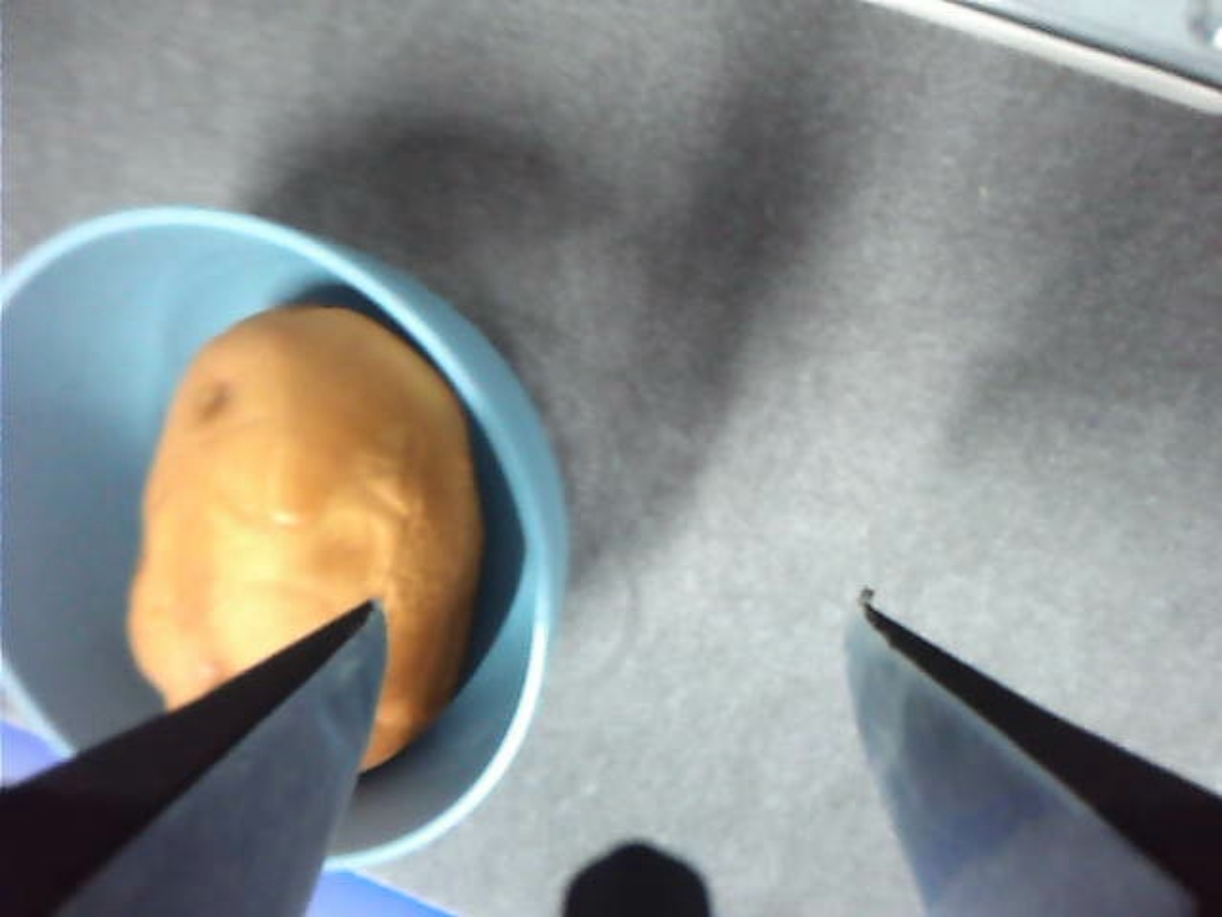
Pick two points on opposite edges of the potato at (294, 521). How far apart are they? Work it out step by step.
Physical size ≈ 6.0 cm
Opposite edges: (150, 478), (478, 576)
Apparent size = √((478 - 150)² + (576 - 478)²) = 342 px
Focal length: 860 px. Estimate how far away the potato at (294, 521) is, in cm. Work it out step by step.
Depth = focal length · physical size / apparent size = 860 · 6.0 / 342 = 15.1 cm
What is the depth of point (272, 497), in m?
0.142
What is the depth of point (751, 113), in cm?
16.3
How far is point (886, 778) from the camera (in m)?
0.118
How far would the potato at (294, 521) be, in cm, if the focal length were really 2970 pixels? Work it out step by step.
Depth = focal length · physical size / apparent size = 2970 · 6.0 / 342 = 52.1 cm
